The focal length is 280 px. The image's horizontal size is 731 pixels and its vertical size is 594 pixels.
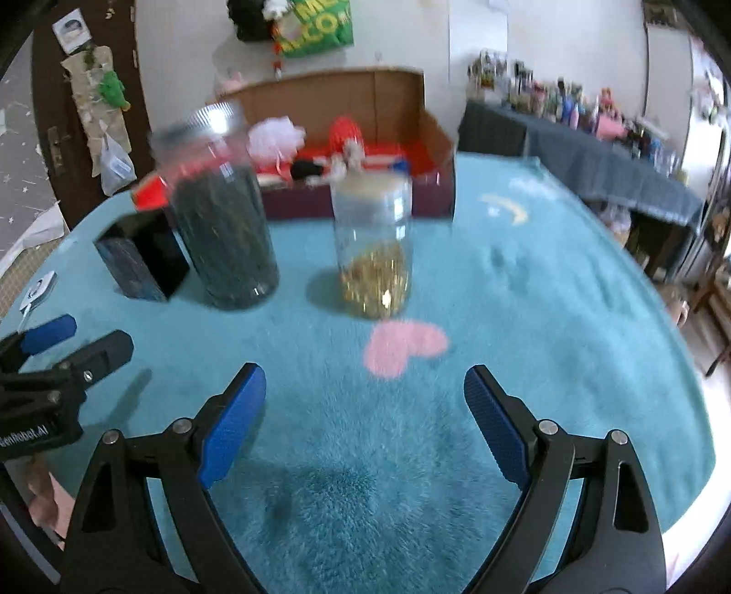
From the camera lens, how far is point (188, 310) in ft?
0.603

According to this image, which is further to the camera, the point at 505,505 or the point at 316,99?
the point at 316,99

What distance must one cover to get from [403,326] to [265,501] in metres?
0.123

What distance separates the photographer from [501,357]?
0.145 meters

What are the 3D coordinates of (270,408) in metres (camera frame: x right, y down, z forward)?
(-0.047, 0.060, 0.130)

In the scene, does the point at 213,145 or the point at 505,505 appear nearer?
the point at 505,505

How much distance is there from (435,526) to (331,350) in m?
0.108

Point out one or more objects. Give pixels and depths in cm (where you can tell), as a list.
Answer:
- cardboard box (347, 96): 37.6 cm
- colourful square box (142, 260): 15.9 cm
- cluttered side table (594, 137)
- pink heart (405, 347): 15.5 cm
- white-pink pompom (277, 135): 34.3 cm

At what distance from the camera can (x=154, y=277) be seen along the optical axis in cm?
17.2

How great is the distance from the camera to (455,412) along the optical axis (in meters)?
0.124

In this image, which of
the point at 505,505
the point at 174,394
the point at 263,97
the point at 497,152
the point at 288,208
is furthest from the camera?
the point at 497,152

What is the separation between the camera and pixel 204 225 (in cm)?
13.3

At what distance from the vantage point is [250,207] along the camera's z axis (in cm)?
14.9

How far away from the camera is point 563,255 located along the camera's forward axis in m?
0.211

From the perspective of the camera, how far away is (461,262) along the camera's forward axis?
0.208 metres

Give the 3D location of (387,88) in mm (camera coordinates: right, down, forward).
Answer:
(38, -320, 361)

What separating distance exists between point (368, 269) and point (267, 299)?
8.2 cm

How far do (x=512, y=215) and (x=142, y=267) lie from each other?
13.55 inches
